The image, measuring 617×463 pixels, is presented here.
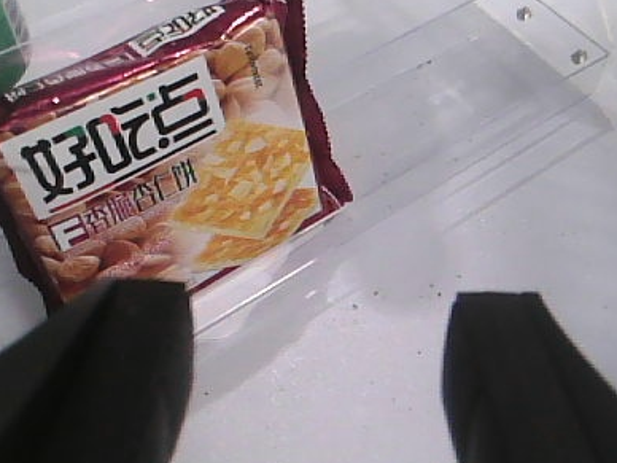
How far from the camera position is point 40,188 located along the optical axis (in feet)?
0.938

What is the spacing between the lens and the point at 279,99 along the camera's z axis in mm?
323

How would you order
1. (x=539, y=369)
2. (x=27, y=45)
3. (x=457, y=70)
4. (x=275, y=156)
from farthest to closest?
(x=457, y=70) > (x=275, y=156) > (x=27, y=45) > (x=539, y=369)

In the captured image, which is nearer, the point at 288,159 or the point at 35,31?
the point at 288,159

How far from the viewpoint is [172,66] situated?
0.951ft

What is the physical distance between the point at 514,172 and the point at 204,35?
0.198 metres

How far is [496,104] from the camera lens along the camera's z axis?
0.444 metres

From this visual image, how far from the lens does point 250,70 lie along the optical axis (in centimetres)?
30.9

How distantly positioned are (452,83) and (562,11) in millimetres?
99

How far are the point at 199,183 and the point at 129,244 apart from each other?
3.7 centimetres

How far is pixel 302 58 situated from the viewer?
326mm

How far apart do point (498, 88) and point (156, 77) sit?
23.6 centimetres

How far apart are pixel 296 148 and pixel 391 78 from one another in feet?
0.450

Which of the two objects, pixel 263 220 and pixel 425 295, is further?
pixel 425 295

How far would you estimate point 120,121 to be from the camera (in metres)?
0.288

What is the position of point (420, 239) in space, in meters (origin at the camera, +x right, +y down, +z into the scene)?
(0.057, 0.004, 0.396)

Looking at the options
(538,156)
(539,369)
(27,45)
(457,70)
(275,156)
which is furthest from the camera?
(457,70)

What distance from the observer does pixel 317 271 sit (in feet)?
1.266

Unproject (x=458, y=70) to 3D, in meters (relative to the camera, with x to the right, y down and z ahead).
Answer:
(0.090, -0.096, 0.459)

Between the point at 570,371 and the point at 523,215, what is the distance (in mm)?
318

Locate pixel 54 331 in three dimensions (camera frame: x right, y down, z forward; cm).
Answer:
(-3.1, 1.2, 9.8)

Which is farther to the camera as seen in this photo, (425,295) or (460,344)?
(425,295)

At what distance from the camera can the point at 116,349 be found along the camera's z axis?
10.1 cm
